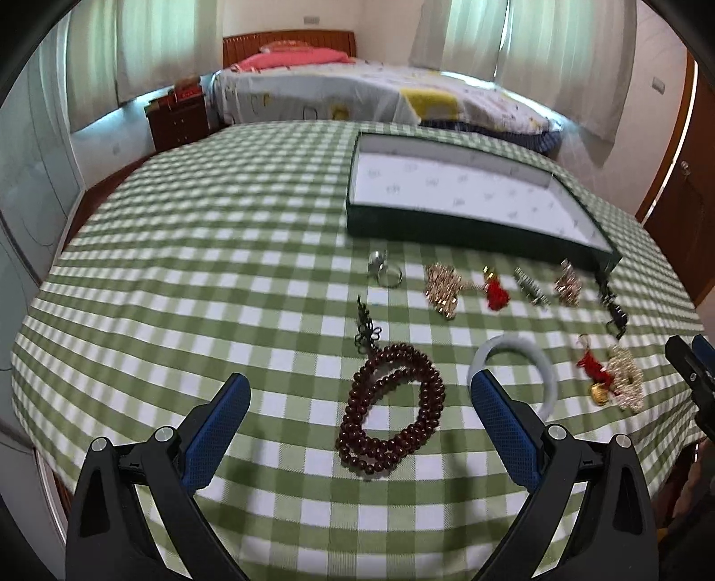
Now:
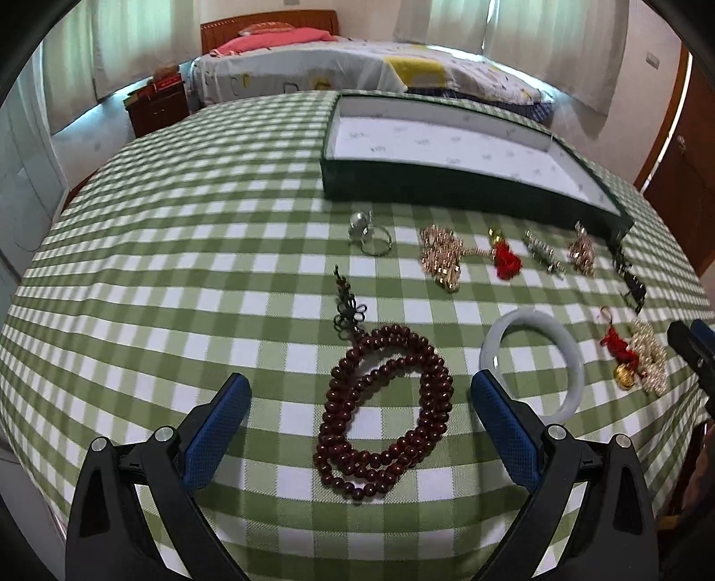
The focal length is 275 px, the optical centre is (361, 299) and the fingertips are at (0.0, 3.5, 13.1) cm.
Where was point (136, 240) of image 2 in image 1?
[176, 256]
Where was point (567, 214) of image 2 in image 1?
[556, 252]
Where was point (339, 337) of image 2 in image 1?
[358, 351]
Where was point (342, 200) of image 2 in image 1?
[361, 237]
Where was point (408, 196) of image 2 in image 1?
[417, 236]
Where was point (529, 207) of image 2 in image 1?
[522, 246]
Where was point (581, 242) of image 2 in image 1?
[567, 277]
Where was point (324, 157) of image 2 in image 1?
[349, 200]
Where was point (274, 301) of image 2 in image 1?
[306, 320]
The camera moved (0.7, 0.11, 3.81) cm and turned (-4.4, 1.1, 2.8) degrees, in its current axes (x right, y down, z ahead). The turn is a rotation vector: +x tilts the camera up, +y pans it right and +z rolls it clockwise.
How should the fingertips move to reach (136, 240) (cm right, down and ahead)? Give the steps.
Same point in image 1: (176, 256)
Lens distortion: too large to triangulate
Depth by eye ≈ 16.6 cm
Right of the camera ≈ -18.6 cm
Down from the camera ≈ -4.8 cm
From the fingertips = (right, down, depth) - fingertips = (-18.6, -4.8, 16.6) - (0.0, 3.5, 13.1) = (-18.6, -8.3, 3.5) cm
Would closing now pinch that exact spot? no
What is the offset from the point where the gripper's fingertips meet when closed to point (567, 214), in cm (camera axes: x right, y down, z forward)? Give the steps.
Same point in image 1: (556, 252)
Lens distortion: too large to triangulate
Depth by eye ≈ 18.8 cm
Right of the camera ≈ 18.6 cm
Down from the camera ≈ -7.7 cm
From the fingertips = (right, down, depth) - fingertips = (18.6, -7.7, 18.8) - (0.0, 3.5, 13.1) = (18.6, -11.2, 5.7) cm
Would closing now pinch that exact spot? no
